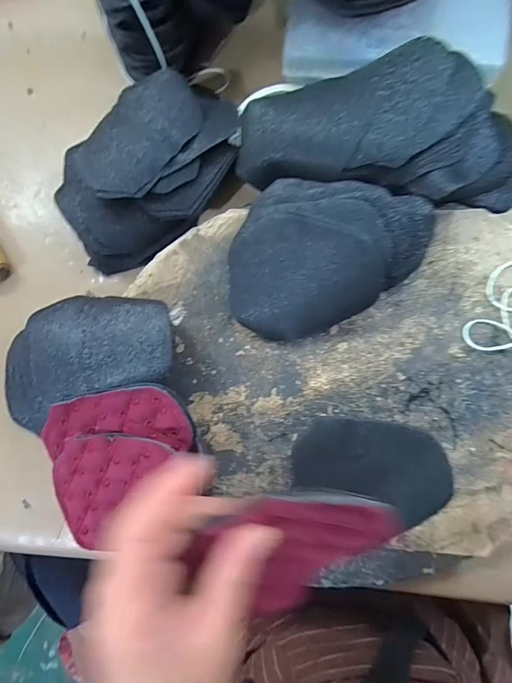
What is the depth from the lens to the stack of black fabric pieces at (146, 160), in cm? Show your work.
Opposite edges: (234, 105), (89, 263)
Actual span across the view ≈ 17.3 cm
Span in pixels = sqrt((234 - 89)^2 + (263 - 105)^2) = 214 px
Focal length ≈ 370 px
Distance from the camera = focal length * actual span / span in pixels = 370 * 17.3 / 214 = 29.9 cm
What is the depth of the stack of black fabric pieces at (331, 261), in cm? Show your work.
Opposite edges: (228, 252), (426, 252)
Actual span across the view ≈ 14.0 cm
Span in pixels = 426 - 228 = 198 px
Distance from the camera = focal length * actual span / span in pixels = 370 * 14.0 / 198 = 26.2 cm
